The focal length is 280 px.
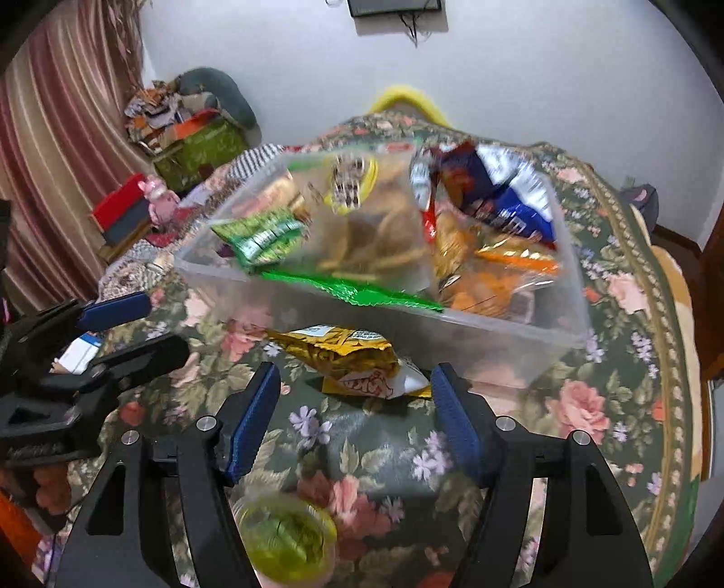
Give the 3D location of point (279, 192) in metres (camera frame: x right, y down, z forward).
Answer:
(-0.057, -0.084, 0.200)

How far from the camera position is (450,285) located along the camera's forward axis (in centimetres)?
13.9

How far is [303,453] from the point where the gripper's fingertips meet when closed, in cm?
6.2

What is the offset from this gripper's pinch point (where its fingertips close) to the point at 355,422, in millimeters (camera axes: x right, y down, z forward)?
(0, 35, 23)

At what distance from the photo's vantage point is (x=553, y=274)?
13.2 centimetres

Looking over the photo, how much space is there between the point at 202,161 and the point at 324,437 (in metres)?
1.561

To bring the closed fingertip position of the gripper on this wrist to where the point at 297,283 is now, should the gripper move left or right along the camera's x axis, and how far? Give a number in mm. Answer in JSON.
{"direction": "left", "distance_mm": 27}

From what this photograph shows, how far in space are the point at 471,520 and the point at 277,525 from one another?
0.100 meters

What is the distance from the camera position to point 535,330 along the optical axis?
10.1 cm

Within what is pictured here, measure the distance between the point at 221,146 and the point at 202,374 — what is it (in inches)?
61.59

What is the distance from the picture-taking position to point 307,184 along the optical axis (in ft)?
0.464

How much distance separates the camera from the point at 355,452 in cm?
14.1

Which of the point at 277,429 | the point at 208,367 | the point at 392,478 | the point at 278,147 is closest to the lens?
the point at 392,478

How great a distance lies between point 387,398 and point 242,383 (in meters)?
0.101

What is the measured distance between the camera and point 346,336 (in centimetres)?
11.9

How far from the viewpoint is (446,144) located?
448 millimetres

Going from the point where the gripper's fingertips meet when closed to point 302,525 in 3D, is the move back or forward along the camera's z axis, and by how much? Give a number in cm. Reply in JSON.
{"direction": "back", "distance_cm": 3.7}

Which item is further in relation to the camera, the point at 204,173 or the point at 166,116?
the point at 166,116

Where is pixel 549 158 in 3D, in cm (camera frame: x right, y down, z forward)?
(35.4, -25.8, 36.6)

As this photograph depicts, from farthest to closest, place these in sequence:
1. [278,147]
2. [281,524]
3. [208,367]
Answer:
[278,147]
[208,367]
[281,524]

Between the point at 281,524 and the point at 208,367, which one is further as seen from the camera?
the point at 208,367

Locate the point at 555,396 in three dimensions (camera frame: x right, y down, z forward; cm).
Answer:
(13.1, 6.2, 13.9)

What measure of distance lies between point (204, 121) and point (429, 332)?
1659 millimetres

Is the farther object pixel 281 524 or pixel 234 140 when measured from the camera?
pixel 234 140

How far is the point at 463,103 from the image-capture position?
0.973m

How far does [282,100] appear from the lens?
3.955 feet

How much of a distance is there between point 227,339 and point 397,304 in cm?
16.5
